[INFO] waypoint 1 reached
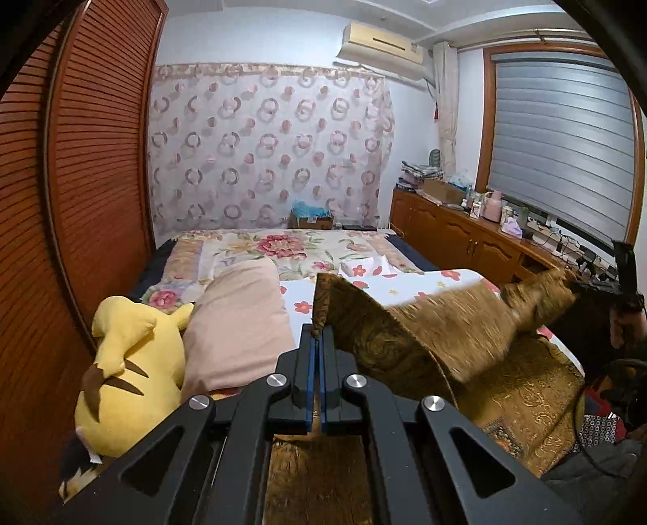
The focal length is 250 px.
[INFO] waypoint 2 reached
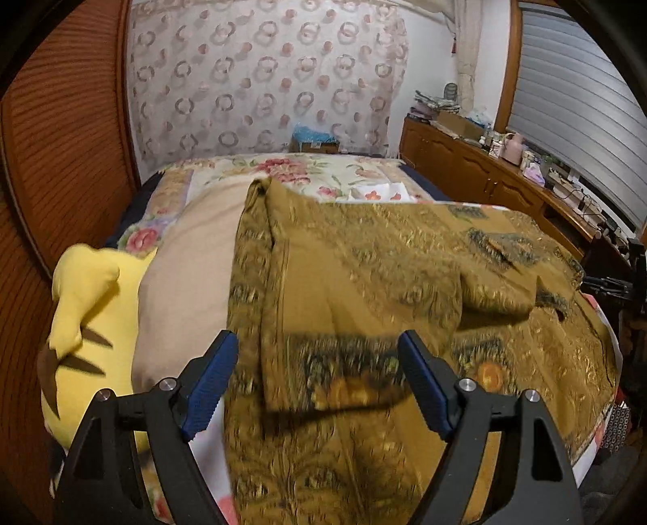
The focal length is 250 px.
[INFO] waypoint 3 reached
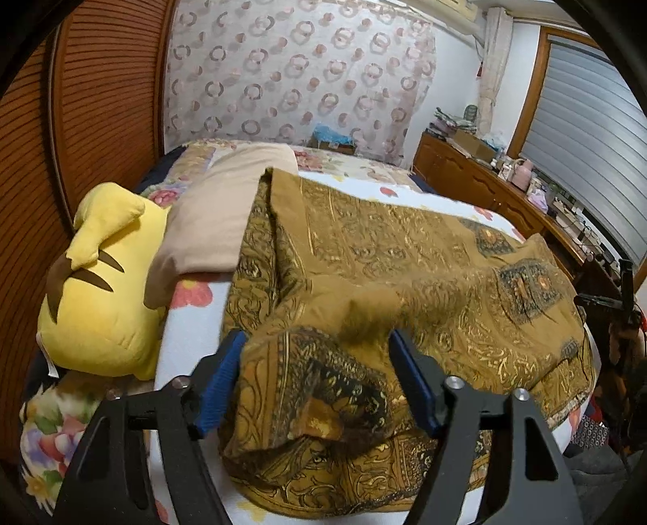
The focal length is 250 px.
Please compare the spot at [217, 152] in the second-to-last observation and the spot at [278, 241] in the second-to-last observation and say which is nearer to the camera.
the spot at [278, 241] in the second-to-last observation
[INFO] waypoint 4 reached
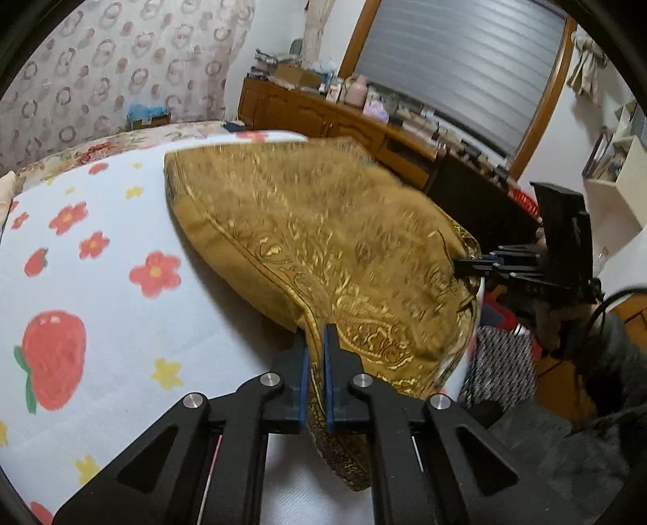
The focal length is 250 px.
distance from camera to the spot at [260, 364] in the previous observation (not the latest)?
90 millimeters
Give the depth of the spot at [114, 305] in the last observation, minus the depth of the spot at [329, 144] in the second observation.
-1553 millimeters
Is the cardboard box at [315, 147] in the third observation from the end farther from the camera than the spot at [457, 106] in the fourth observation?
yes
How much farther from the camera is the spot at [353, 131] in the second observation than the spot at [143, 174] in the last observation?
1587 millimeters
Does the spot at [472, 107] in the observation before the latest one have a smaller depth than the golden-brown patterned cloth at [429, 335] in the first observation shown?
no
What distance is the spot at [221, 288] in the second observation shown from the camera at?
183 millimeters
